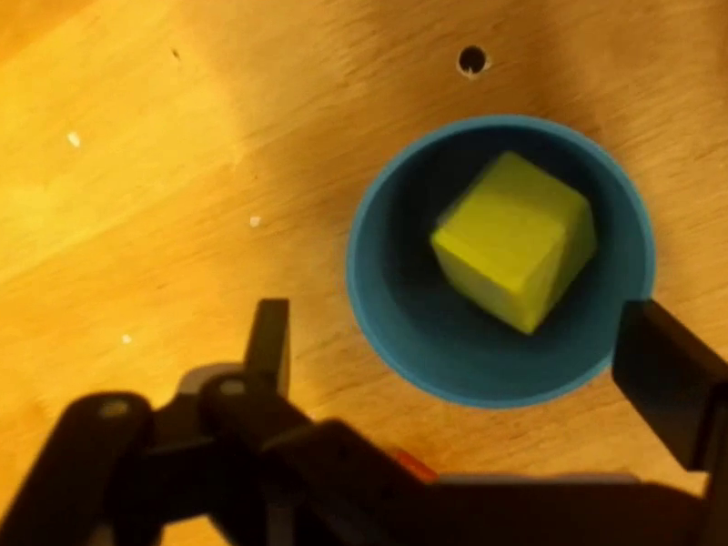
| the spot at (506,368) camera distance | 21.8 centimeters |
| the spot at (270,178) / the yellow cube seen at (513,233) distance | 10.9 centimeters |
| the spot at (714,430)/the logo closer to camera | logo not found |
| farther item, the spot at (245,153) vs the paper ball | not in the image |
